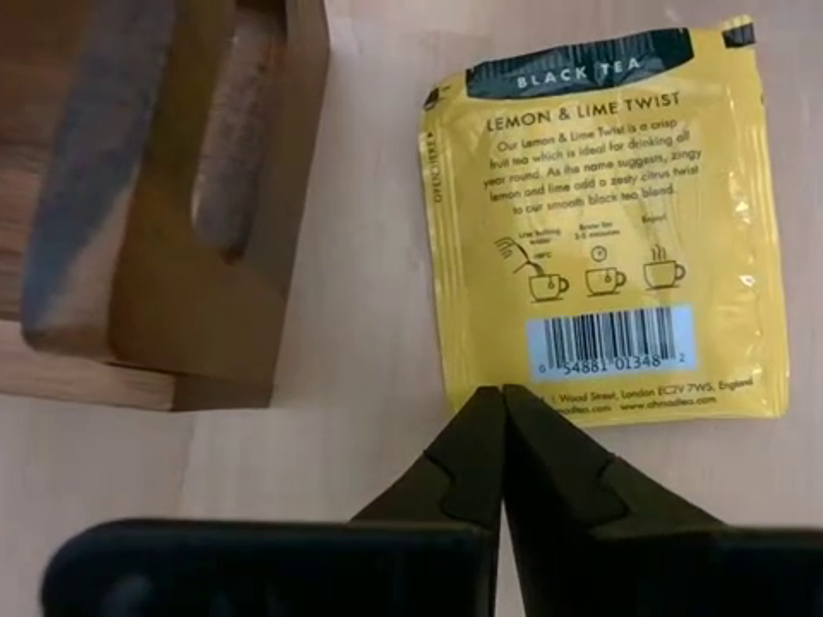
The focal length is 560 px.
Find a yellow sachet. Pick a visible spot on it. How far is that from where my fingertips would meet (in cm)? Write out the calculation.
Where the fingertips would meet: pixel (499, 411), depth ≈ 11.0 cm
Yellow sachet: pixel (597, 156), depth ≈ 10.2 cm
Ahead = object depth − fingertip depth = 10.2 − 11.0 = -0.8 cm
Right of the fingertips ≈ 1.7 cm
Down from the fingertips ≈ -4.8 cm
Distance = √(ahead² + right² + down²) = √((-0.8)² + 1.7² + (-4.8)²) = 5.2 cm
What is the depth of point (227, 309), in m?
0.075
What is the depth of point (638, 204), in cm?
10.1
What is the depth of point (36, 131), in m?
0.101
